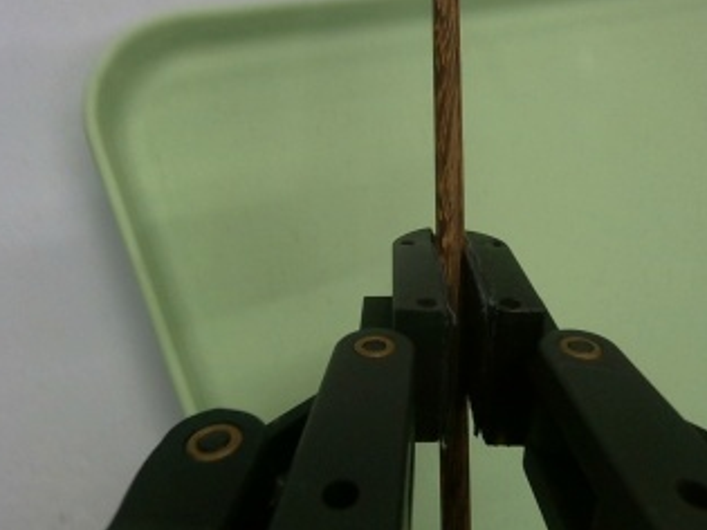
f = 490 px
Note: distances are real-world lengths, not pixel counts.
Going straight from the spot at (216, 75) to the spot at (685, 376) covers 0.196 m.
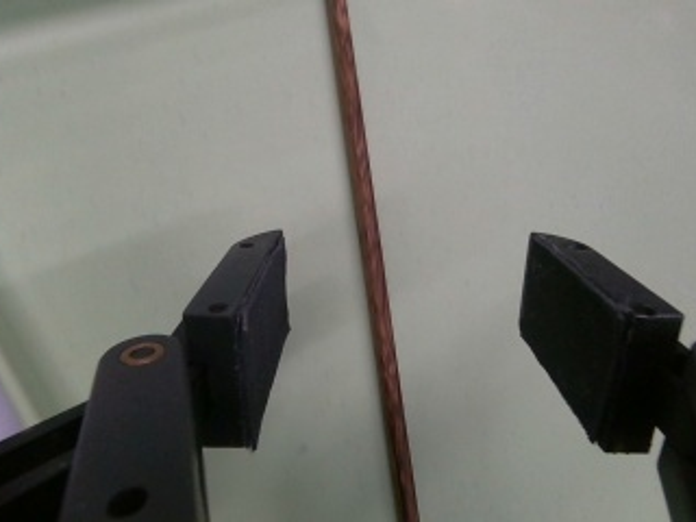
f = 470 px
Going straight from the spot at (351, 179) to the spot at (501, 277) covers 0.059 m.
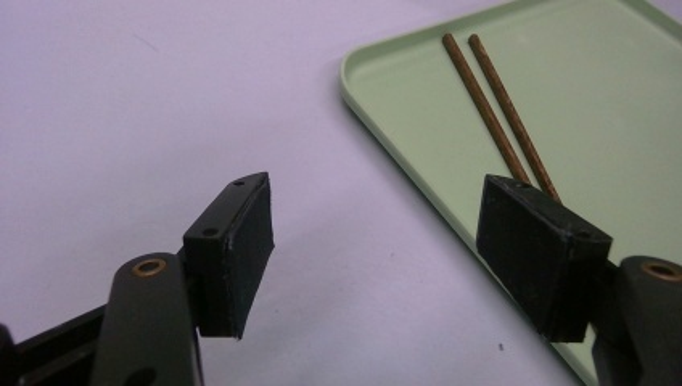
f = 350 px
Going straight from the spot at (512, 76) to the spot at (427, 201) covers 0.141 m.
